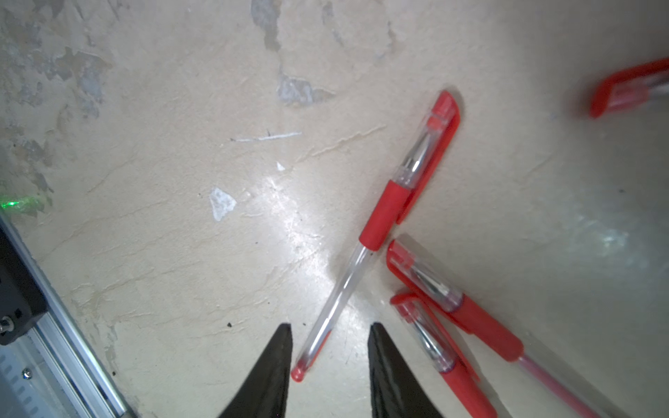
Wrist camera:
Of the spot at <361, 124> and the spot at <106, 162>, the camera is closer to the spot at <361, 124>.
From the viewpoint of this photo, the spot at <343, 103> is 10.7 centimetres away.
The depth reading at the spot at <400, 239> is 11.1 centimetres.
